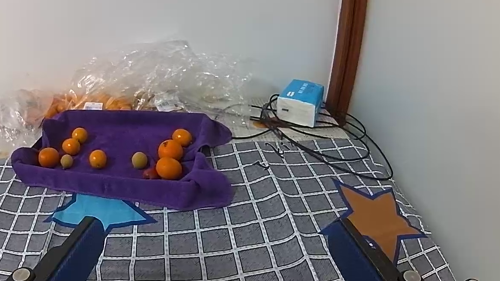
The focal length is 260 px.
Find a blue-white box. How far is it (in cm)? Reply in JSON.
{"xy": [298, 104], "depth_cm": 54.8}
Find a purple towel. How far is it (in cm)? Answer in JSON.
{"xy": [120, 133], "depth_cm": 51.5}
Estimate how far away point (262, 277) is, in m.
0.272
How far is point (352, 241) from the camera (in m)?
0.084
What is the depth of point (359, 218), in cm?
34.3
